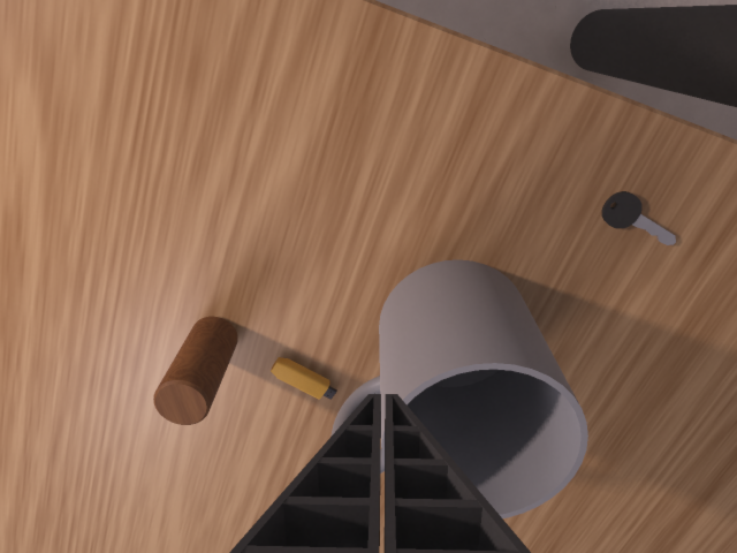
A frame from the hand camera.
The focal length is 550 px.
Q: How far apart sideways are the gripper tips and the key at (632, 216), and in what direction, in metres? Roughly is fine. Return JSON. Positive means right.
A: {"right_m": 0.14}
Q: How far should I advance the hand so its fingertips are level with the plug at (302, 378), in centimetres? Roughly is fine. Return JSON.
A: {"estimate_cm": 18}
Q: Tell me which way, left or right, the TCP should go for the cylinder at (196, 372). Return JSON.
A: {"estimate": "left"}
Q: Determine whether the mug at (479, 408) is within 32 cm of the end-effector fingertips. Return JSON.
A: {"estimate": true}
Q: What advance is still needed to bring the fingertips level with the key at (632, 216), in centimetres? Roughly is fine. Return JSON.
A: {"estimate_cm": 18}
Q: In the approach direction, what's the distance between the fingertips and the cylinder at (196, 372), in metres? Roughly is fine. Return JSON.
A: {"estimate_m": 0.13}
